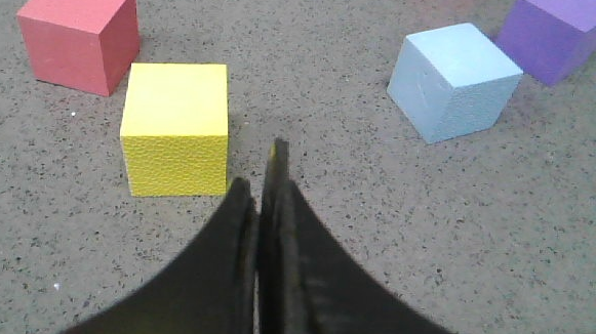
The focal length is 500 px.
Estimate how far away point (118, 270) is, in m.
0.285
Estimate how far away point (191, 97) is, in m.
0.302
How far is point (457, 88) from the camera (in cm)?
33.4
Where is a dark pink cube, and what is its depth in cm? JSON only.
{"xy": [79, 22], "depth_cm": 34.4}
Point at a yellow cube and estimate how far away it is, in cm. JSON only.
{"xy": [172, 131], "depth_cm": 28.2}
